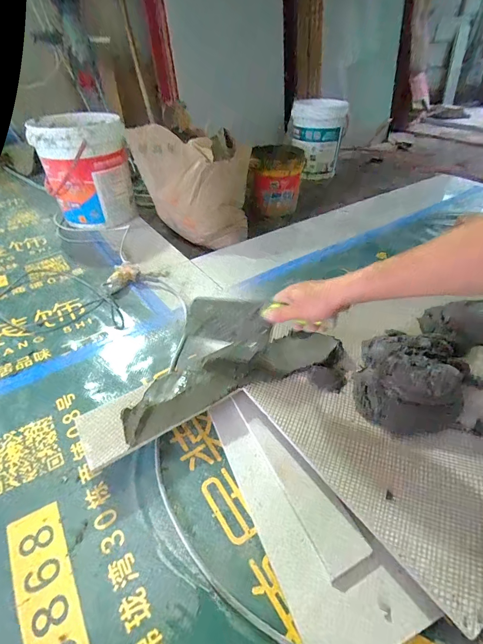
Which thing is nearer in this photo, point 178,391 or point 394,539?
point 394,539

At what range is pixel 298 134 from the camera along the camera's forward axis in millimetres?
1715

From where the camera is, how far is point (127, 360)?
0.731 meters

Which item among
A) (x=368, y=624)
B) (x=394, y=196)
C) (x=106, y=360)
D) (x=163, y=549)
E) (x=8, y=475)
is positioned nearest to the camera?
(x=368, y=624)

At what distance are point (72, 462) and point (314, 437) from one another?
0.412 metres

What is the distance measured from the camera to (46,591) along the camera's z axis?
41.6cm

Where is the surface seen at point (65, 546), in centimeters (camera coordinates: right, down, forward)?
(-24.8, 31.6, 45.8)

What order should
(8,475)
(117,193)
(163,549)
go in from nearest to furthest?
(163,549) → (8,475) → (117,193)

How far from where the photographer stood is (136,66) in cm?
171.8

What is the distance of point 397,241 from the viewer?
1143mm

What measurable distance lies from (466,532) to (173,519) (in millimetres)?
399

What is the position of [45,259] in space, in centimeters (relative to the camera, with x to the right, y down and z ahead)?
(-63.6, -20.2, 105.1)

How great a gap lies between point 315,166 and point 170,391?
166.5 centimetres

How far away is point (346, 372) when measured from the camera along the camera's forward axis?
62.0 centimetres

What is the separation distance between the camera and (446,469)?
0.483 metres

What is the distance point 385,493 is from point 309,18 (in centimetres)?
180.3

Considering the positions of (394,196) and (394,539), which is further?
(394,196)

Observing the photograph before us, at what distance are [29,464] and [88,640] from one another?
10.96 inches

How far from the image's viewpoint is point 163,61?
1.606 m

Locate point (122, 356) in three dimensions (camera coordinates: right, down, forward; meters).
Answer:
(-0.272, 0.079, 0.740)

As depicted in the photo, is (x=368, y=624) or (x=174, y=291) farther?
(x=174, y=291)

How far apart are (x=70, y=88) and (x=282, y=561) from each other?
7.287 feet

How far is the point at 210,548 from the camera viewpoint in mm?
456
